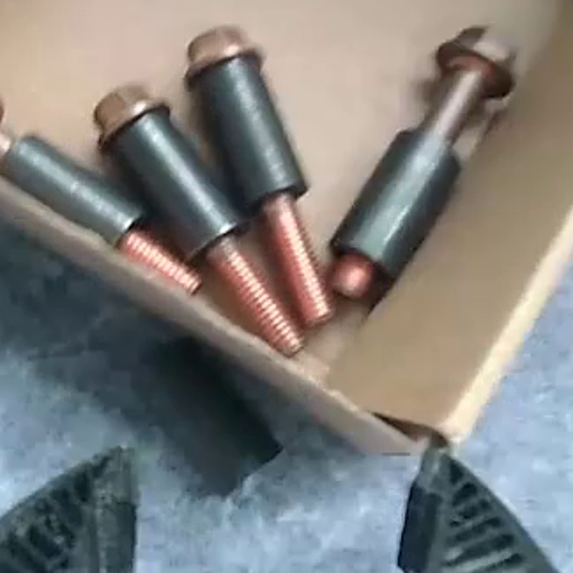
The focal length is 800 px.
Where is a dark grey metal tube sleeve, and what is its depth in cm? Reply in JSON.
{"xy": [36, 167], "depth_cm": 18.2}
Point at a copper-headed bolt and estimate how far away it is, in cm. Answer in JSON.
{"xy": [225, 61], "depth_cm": 18.7}
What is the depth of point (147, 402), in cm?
18.9
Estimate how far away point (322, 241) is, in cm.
19.6
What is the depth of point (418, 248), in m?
0.187
